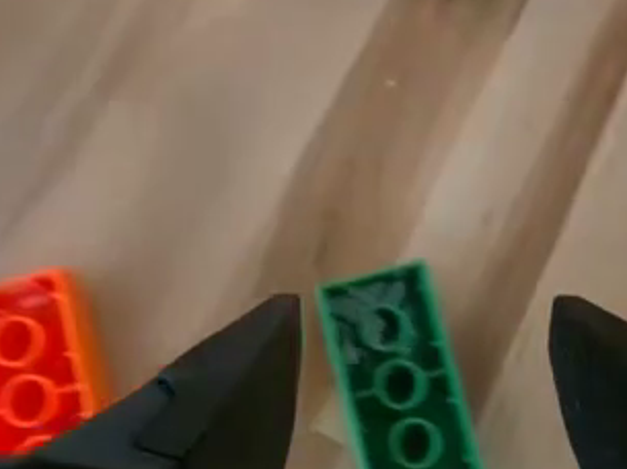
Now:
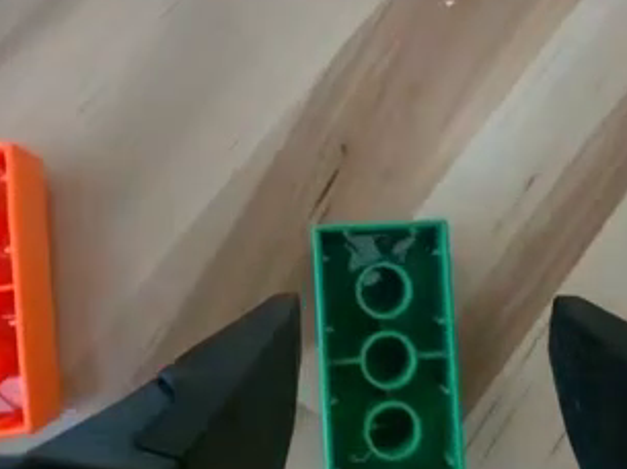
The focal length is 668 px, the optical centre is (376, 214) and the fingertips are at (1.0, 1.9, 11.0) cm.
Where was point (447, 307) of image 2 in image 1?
[439, 332]
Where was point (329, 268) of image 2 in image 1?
[336, 318]
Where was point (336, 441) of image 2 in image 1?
[371, 461]
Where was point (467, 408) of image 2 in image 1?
[475, 414]
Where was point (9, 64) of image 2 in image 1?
[39, 206]
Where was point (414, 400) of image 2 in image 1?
[428, 414]
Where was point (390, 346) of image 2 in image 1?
[399, 372]
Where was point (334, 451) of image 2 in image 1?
out of view
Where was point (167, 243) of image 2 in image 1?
[196, 326]
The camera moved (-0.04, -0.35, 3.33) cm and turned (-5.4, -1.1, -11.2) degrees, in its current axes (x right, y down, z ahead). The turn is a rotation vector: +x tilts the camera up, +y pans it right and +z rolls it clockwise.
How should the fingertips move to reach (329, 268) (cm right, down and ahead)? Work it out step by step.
Match in image 1: (336, 318)
Lens distortion: small
With the camera's turn undone = (336, 318) rotated by (5.4, 1.1, 11.2) degrees = (336, 246)
Disparity in y = 246 - 268 = -22 px
Pixels from centre = 246 - 214 = 32 px
Depth = (focal length × move down - pixels from centre × move ahead) / disparity = (668 × (-0.35) - 32 × 3.33) / (-22) = (-233.8 - 106.56) / (-22) = -340.36 / (-22) = 15.5 cm
Right of the camera = (x - centre x) × depth / focal length = (329 - 376) × 15.5 / 668 = -1.1 cm
Down from the camera = (y - centre y) × depth / focal length = (268 - 214) × 15.5 / 668 = 1.3 cm
From the fingertips = (right, down, depth) - fingertips = (-1.1, 1.3, 15.5) - (1.0, 1.9, 11.0) = (-2.1, -0.6, 4.5) cm
Is that point where the fingertips would close? no
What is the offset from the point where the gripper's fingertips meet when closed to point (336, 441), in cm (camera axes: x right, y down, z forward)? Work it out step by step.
Match in image 1: (371, 461)
Lens distortion: small
With the camera's turn undone = (371, 461) rotated by (5.4, 1.1, 11.2) degrees = (343, 388)
Disparity in y = 388 - 441 = -53 px
Pixels from centre = 388 - 214 = 174 px
Depth = (focal length × move down - pixels from centre × move ahead) / disparity = (668 × (-0.35) - 174 × 3.33) / (-53) = (-233.8 - 579.42) / (-53) = -813.22 / (-53) = 15.3 cm
Right of the camera = (x - centre x) × depth / focal length = (336 - 376) × 15.3 / 668 = -0.9 cm
Down from the camera = (y - centre y) × depth / focal length = (441 - 214) × 15.3 / 668 = 5.2 cm
From the fingertips = (right, down, depth) - fingertips = (-0.9, 5.2, 15.3) - (1.0, 1.9, 11.0) = (-1.9, 3.3, 4.3) cm
Is that point where the fingertips would close? no
